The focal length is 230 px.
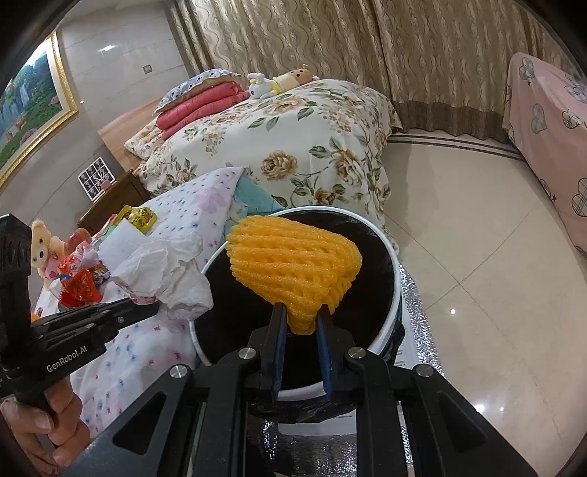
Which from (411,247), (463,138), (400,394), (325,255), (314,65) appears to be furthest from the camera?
(314,65)

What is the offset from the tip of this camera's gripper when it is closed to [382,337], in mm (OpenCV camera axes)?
(55, 21, 8)

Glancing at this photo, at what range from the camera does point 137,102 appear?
1.266 meters

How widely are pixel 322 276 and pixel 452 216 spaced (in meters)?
0.924

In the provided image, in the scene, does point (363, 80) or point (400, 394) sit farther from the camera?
point (363, 80)

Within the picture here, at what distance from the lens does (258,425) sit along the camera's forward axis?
311mm

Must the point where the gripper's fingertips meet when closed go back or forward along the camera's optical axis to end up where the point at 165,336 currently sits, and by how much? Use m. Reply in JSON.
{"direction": "forward", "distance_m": 0.045}

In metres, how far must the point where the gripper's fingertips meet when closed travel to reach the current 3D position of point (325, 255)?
0.039

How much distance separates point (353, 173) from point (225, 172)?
0.424 metres

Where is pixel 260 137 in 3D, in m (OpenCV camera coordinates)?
(-0.143, -0.430, 0.761)

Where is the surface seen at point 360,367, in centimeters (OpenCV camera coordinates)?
(2.1, 4.0, 6.8)

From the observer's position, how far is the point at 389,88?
126.0cm

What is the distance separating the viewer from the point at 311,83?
88.9cm

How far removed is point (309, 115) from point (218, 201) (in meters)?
0.526

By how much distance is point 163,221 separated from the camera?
0.321 metres

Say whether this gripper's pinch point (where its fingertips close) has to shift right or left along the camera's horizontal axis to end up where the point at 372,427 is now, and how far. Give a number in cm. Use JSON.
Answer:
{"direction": "right", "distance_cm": 1.8}

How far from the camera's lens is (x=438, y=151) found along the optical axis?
1.145 meters

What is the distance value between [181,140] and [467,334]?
146.5 cm

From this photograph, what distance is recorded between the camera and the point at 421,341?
1.136 feet

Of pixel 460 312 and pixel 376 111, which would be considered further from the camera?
pixel 376 111

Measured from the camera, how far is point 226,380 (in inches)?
2.40

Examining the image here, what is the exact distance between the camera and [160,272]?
0.126 metres

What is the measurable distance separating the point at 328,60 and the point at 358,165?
131.2cm

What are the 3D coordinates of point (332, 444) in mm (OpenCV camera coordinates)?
(54, 309, 261)

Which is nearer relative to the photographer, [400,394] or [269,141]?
[400,394]

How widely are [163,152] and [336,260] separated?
1380mm

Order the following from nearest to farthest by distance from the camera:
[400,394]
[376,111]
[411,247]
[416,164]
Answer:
[400,394]
[411,247]
[376,111]
[416,164]
